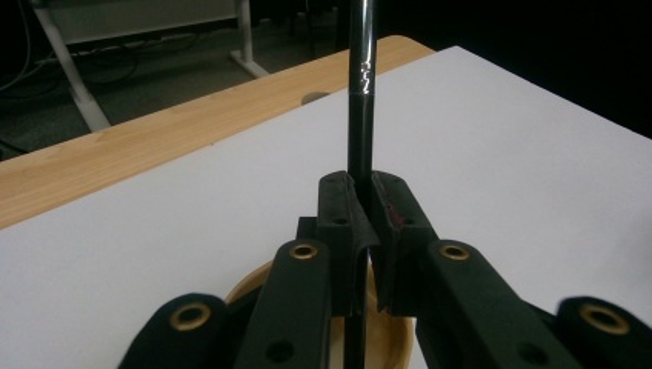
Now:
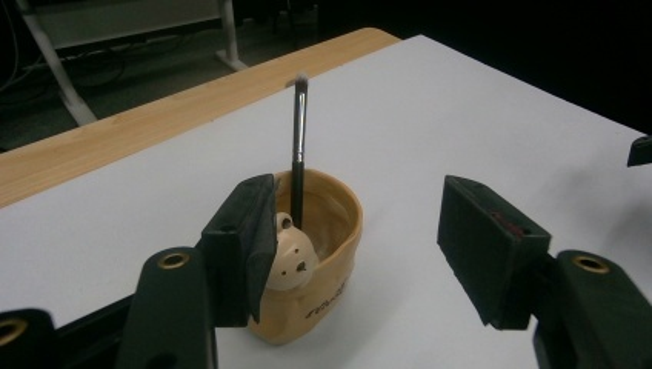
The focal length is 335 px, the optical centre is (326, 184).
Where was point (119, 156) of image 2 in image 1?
[99, 182]
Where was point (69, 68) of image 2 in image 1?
[81, 64]
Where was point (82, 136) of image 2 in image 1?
[58, 155]
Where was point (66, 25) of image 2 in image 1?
[79, 20]
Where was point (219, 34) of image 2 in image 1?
[234, 34]
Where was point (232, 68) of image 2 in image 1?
[247, 70]
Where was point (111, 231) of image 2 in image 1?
[70, 294]
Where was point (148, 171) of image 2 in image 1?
[128, 209]
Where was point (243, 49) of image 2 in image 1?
[258, 51]
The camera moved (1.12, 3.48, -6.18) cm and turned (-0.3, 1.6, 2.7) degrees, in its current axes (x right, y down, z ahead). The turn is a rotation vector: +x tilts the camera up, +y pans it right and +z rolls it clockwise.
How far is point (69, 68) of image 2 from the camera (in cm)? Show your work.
Match in image 1: (81, 64)
Lens distortion: small
With the camera's turn undone = (81, 64) rotated by (0.3, -1.6, -2.7) degrees = (60, 72)
Shift in x = 60 - 69 = -9 px, too small to triangulate
Depth by eye ≈ 158.2 cm
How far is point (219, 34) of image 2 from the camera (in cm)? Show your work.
Match in image 1: (234, 34)
Lens distortion: small
With the camera's turn undone = (234, 34) rotated by (0.3, -1.6, -2.7) degrees = (217, 35)
Shift in x = 217 - 219 = -2 px, too small to triangulate
Depth by eye ≈ 197.9 cm
